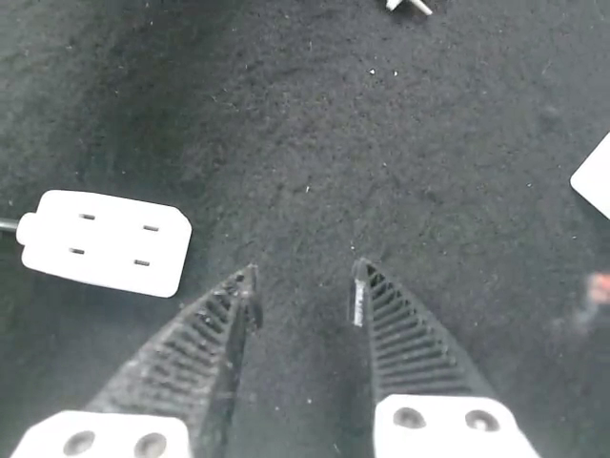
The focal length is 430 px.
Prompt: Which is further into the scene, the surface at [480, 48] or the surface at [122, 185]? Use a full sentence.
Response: Between the surface at [480, 48] and the surface at [122, 185], the object deeper in the scene is the surface at [480, 48].

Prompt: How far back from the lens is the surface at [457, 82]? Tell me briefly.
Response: From the lens, the surface at [457, 82] is about 188mm away.

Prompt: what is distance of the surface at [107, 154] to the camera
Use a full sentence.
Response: The camera sees the surface at [107, 154] at a depth of 169mm.

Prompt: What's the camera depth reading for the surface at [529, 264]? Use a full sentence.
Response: In this image, the depth of the surface at [529, 264] is roughly 172mm.

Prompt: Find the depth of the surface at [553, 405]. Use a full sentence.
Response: The estimated depth of the surface at [553, 405] from the camera is 160mm.

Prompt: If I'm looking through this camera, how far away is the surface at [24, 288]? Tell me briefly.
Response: The surface at [24, 288] appears at a camera distance of 155mm.

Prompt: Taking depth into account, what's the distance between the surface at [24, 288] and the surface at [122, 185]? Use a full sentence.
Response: As the crow flies, the surface at [24, 288] to the surface at [122, 185] is 50mm.

